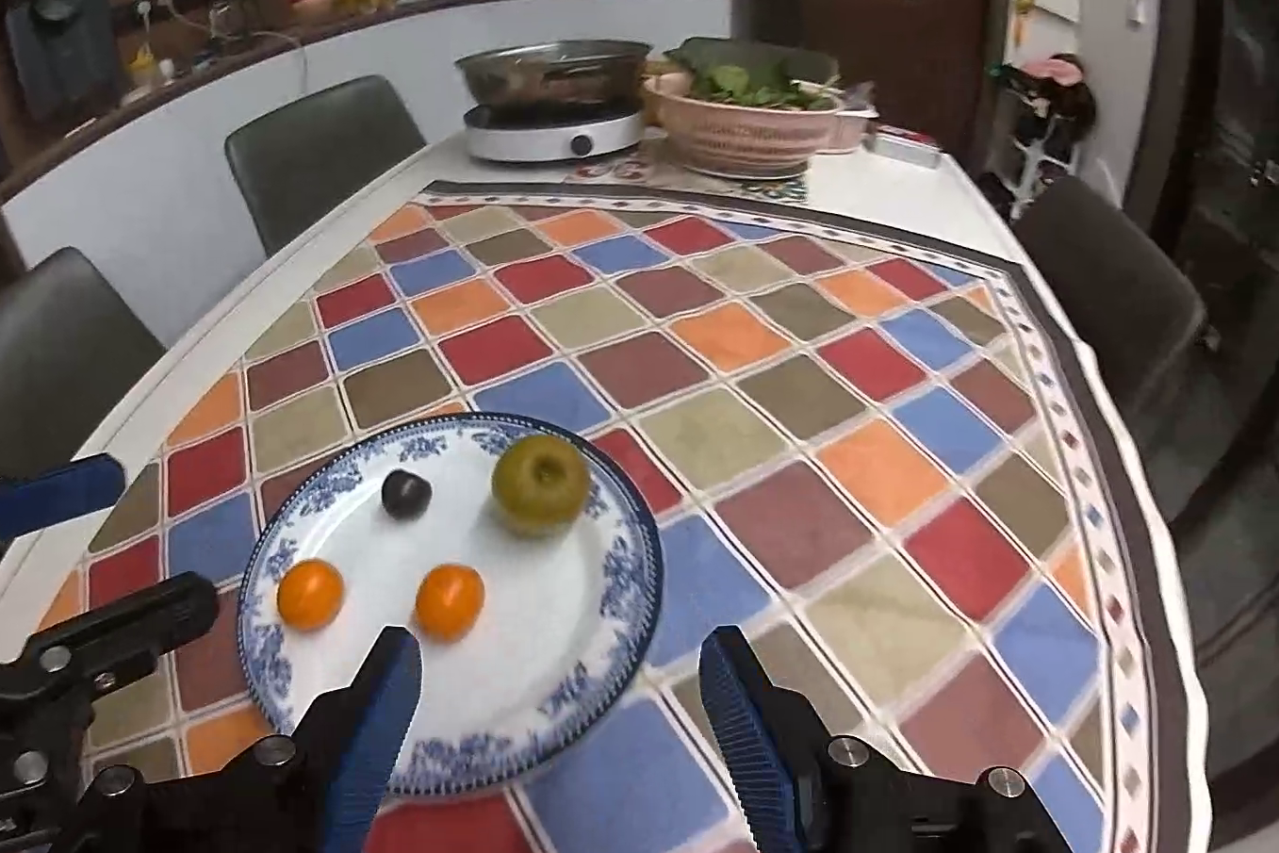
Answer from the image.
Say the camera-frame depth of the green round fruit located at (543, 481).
It's roughly 26.7 centimeters from the lens.
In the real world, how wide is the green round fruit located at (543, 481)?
Just about 4.6 centimeters.
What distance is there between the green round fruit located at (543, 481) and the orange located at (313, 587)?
Around 12.1 centimeters, point to point.
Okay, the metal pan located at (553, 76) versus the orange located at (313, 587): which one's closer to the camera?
The orange is closer to the camera.
